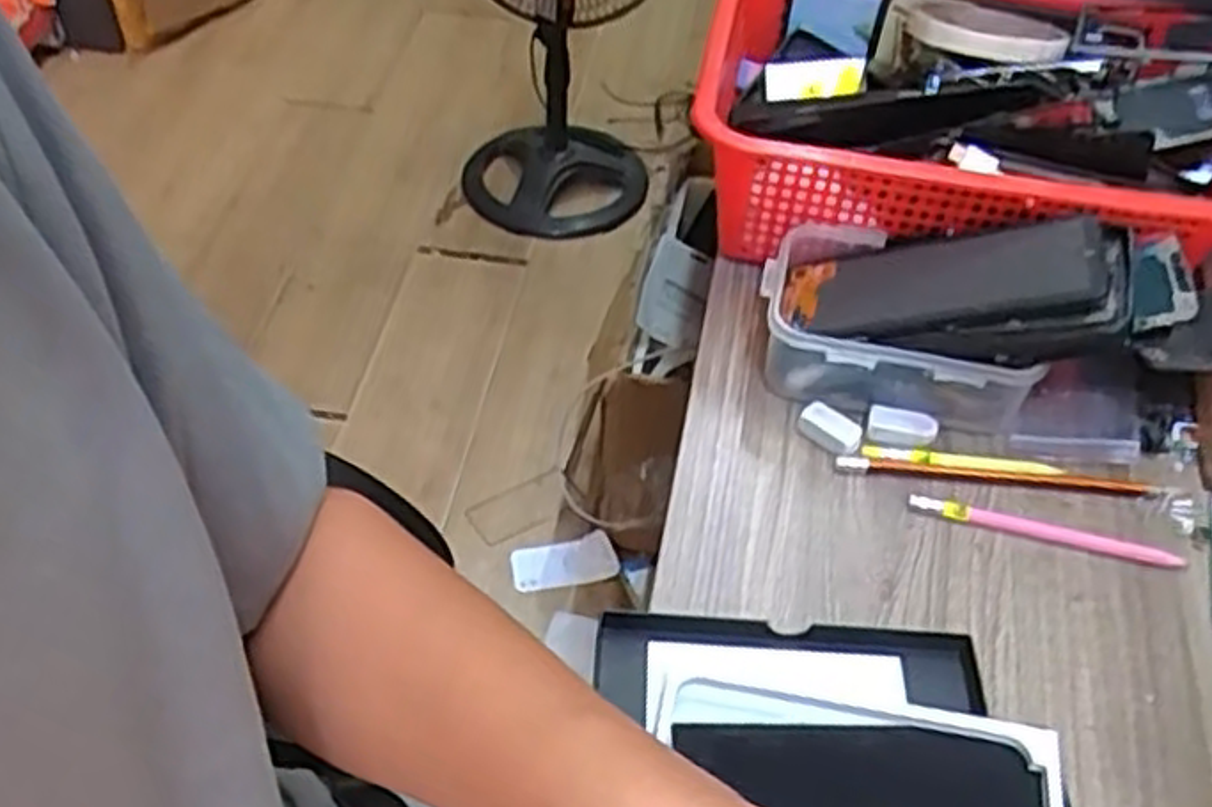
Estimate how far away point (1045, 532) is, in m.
0.52
